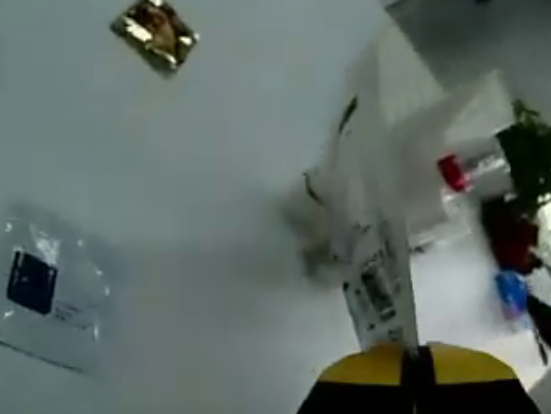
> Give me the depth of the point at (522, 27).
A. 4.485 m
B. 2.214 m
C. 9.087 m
B. 2.214 m
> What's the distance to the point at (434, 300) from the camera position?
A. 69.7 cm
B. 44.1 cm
B. 44.1 cm
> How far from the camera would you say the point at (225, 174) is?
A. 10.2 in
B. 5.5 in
A. 10.2 in
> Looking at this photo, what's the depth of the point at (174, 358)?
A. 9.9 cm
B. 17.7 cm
B. 17.7 cm
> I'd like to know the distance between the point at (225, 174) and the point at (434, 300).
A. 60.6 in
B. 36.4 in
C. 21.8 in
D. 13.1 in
D. 13.1 in
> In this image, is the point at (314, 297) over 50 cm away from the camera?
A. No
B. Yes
A. No
